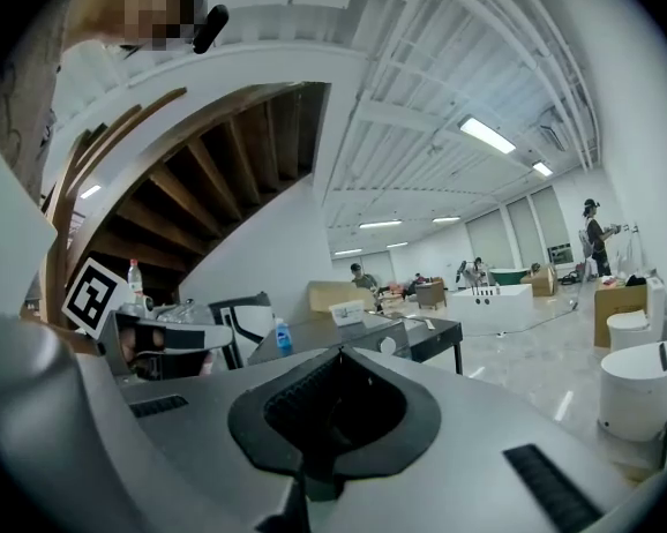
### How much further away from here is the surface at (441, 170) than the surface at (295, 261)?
around 0.50m

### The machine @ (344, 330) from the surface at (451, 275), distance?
around 5.58m

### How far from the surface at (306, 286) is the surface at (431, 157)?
around 2.64m

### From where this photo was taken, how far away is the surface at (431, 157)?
around 2.19m

